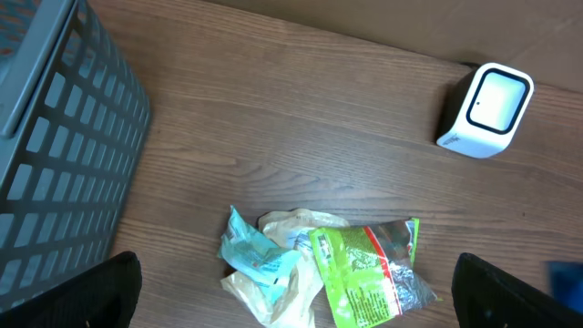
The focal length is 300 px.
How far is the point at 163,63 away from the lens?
47.8 cm

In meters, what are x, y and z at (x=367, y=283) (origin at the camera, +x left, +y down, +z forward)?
(-0.099, 0.158, 0.391)

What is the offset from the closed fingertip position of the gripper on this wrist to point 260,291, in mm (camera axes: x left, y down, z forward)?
(42, 130, 288)

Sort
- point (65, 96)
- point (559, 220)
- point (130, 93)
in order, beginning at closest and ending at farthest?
point (65, 96)
point (130, 93)
point (559, 220)

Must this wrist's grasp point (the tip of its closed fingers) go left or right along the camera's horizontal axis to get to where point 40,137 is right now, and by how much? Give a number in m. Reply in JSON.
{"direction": "left", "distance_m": 0.193}

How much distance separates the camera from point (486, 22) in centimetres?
42.1

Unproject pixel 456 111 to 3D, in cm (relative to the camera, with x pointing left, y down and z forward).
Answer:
(-24.5, -8.0, 44.0)

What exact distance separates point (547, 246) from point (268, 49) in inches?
22.12

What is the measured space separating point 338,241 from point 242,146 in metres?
0.205

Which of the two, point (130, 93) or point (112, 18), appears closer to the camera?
point (130, 93)

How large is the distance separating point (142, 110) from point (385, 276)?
40.2 centimetres

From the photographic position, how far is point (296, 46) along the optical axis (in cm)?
49.9

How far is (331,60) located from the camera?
1.639 feet

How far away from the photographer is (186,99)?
0.471 m

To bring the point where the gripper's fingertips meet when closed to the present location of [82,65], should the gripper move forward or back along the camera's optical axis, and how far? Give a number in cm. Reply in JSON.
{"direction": "forward", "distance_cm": 16.0}

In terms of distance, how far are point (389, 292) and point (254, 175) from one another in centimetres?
25.1

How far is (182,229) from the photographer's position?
0.440 meters

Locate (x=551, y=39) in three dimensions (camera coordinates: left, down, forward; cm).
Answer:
(-37.6, -18.2, 42.6)

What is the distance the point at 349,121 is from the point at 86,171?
0.365m

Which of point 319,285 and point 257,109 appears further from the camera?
point 257,109

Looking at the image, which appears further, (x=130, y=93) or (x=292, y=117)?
(x=292, y=117)

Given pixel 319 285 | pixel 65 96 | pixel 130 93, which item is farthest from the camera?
pixel 319 285

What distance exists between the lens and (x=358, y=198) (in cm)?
46.7

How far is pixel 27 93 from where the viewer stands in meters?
0.201

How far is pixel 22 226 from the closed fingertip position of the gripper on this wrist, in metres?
0.250

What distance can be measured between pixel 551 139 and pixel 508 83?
178 mm

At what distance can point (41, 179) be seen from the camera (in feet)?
0.777
